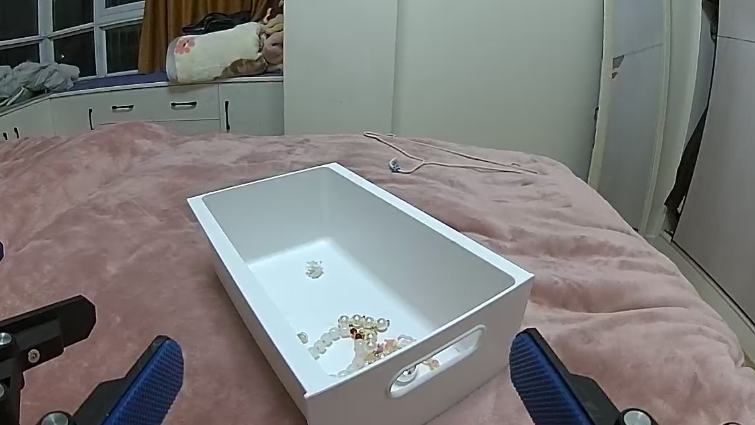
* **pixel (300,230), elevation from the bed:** 25 mm.
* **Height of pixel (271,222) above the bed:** 47 mm.
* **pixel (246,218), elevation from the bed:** 62 mm.
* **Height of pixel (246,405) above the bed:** 0 mm.
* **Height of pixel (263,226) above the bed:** 45 mm.
